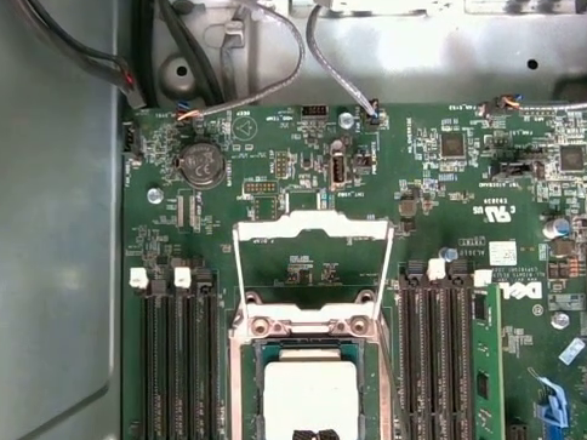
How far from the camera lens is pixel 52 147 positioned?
0.174 meters

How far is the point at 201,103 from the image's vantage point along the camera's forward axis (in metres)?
0.259

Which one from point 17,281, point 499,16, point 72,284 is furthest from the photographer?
point 499,16

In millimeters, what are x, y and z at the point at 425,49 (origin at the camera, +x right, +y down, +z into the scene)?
(70, -90, 260)

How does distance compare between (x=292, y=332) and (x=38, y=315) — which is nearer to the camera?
(x=38, y=315)

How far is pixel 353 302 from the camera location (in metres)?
0.230

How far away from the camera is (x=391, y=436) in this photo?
0.727 ft

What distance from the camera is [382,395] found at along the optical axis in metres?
0.224

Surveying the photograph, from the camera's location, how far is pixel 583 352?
22.7cm

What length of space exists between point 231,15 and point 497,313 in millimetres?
203

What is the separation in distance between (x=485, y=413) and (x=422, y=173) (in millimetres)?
114

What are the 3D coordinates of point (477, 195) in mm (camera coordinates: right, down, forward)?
(90, -12, 236)

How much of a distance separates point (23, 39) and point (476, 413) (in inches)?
9.29

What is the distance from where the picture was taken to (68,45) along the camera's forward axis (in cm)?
16.7

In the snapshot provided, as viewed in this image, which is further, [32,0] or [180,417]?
[180,417]

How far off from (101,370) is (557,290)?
217 millimetres

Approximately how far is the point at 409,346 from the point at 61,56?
193 millimetres

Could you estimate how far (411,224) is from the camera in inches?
9.19

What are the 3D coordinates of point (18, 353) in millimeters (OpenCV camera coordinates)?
(-86, 42, 145)

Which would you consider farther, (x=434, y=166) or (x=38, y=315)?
(x=434, y=166)

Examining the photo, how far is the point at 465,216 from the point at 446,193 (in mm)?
14

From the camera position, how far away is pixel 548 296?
0.757ft

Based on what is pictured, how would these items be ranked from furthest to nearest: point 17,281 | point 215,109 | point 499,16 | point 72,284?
point 499,16 → point 215,109 → point 72,284 → point 17,281
